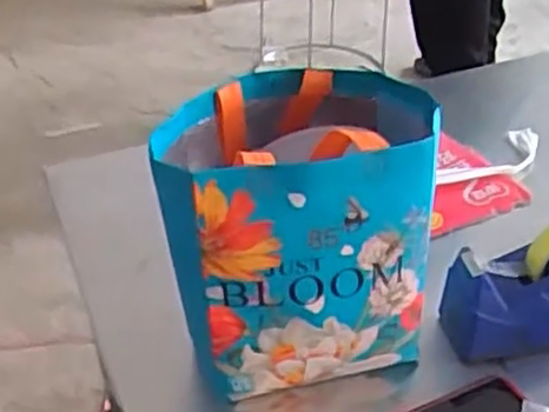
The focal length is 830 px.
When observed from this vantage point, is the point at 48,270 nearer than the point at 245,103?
No

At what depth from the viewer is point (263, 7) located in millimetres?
2763

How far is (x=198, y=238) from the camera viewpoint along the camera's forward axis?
672mm

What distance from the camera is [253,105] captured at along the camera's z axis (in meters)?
0.790

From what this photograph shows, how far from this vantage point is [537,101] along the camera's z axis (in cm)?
119.4

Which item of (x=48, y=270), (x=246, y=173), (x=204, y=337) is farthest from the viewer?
(x=48, y=270)

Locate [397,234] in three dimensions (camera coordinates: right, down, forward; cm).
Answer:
(10.5, 2.4, 70.5)

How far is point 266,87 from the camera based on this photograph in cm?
78.3

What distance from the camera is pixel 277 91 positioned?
786 mm

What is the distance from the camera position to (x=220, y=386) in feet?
2.520

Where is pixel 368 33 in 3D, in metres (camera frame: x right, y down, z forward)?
(0.284, -0.523, 2.488)

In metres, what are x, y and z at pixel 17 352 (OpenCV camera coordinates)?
(-0.461, 0.262, 1.494)

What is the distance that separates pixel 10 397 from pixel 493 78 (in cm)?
95.8

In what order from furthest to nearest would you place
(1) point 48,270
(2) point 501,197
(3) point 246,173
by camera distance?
(1) point 48,270 > (2) point 501,197 > (3) point 246,173

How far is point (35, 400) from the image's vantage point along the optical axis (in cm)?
140.9

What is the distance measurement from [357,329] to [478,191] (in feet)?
1.196

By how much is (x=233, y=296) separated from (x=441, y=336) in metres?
0.273

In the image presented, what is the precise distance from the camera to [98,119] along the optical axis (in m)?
2.094

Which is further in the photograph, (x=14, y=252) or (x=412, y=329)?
(x=14, y=252)

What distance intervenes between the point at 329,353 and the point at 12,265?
3.662 feet

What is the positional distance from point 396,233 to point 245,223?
133mm

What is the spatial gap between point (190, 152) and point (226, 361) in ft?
0.640
